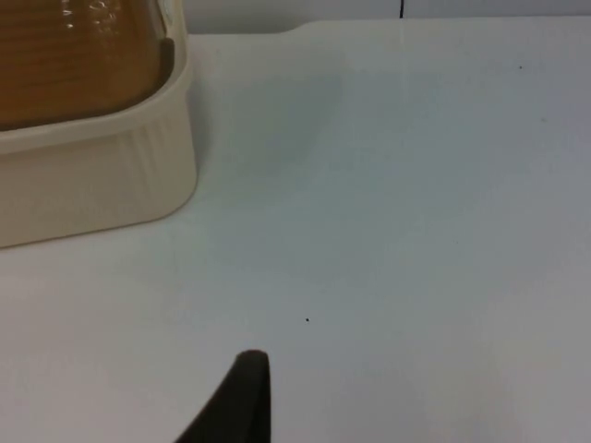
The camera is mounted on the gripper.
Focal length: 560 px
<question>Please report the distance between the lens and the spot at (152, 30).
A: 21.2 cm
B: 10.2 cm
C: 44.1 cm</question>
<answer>C</answer>
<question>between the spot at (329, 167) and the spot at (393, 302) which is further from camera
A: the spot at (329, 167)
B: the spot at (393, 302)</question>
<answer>A</answer>
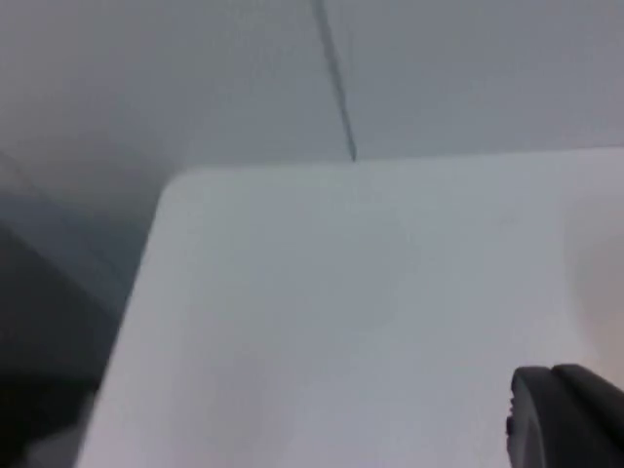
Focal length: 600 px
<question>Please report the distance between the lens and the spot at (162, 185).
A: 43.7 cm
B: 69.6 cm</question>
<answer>B</answer>
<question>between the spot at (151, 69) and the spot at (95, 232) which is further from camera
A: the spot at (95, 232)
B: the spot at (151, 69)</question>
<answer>A</answer>
